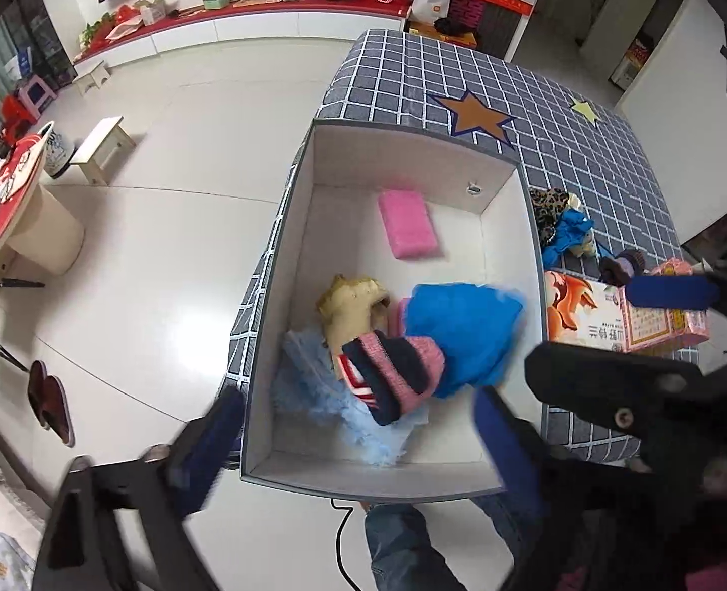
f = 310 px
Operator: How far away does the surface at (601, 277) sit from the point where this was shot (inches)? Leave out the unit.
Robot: 13.2
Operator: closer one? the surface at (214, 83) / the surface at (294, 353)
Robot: surface at (294, 353)
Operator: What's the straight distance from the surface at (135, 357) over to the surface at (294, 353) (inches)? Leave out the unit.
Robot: 33.7
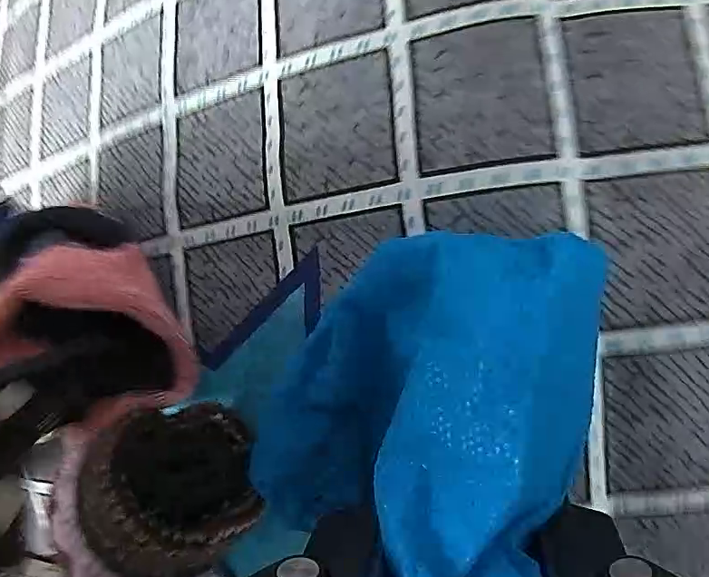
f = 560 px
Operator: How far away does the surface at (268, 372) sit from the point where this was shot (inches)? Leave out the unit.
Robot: 6.5
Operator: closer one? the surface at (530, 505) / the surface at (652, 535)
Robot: surface at (530, 505)
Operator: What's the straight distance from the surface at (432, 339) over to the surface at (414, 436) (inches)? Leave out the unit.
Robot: 0.6
